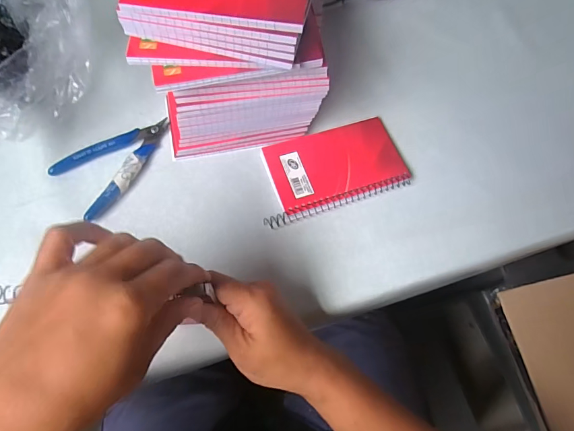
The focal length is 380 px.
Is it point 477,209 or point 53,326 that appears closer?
point 53,326

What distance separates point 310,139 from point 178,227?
6.19 inches

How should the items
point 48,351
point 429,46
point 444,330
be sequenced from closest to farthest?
point 48,351
point 429,46
point 444,330

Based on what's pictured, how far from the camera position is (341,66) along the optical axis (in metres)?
0.43

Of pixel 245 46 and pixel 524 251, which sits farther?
pixel 524 251

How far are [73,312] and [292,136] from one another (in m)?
0.27

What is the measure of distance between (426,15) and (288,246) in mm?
351

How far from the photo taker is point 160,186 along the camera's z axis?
0.37 m

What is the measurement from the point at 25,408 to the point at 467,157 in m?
0.41

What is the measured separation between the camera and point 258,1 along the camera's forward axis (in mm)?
271

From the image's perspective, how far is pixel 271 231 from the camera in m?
0.35

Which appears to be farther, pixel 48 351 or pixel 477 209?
pixel 477 209

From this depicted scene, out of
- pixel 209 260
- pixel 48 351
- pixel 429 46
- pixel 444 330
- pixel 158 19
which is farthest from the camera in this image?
pixel 444 330

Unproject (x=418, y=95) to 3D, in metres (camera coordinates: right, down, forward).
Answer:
(0.147, -0.134, 0.422)

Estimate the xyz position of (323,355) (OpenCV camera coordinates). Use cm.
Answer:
(2.8, 10.7, 28.8)

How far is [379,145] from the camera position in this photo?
388 mm

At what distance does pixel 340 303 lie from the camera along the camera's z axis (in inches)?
13.09

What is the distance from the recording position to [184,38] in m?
0.28

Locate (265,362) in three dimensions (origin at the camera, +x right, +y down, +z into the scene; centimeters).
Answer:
(-1.5, 10.2, 26.1)

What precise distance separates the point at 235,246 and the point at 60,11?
270mm

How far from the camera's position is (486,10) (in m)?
0.48

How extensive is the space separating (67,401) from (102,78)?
1.053 ft

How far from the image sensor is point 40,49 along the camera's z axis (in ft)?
1.16
